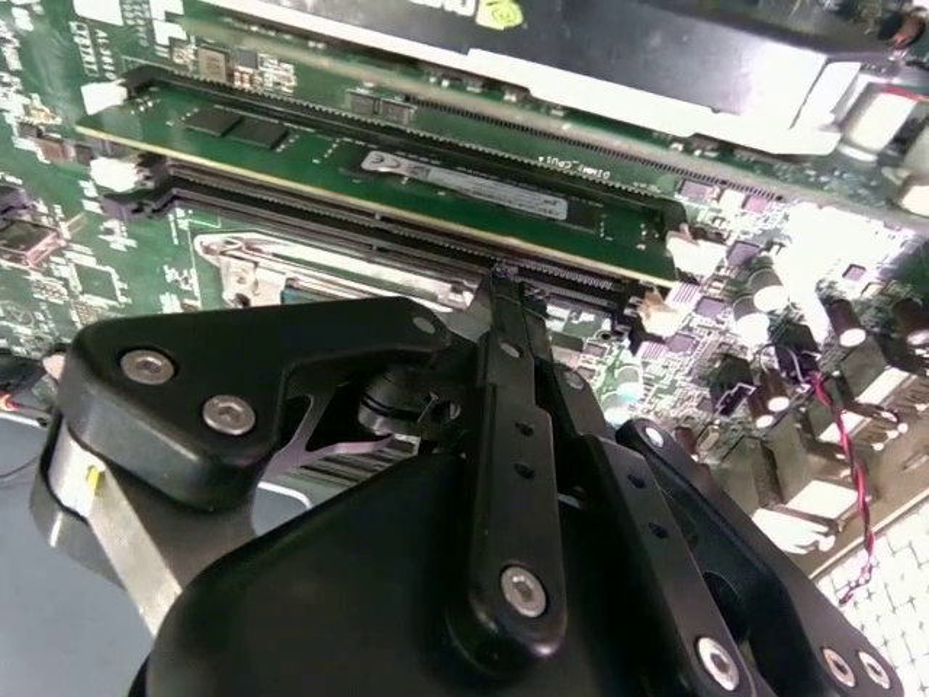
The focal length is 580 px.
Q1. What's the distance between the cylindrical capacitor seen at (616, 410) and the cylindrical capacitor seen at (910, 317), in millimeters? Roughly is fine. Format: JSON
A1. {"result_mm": 81}

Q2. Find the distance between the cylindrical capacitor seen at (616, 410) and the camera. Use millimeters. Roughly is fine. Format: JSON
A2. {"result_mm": 185}

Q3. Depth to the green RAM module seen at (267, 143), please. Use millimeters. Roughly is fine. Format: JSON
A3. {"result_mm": 130}

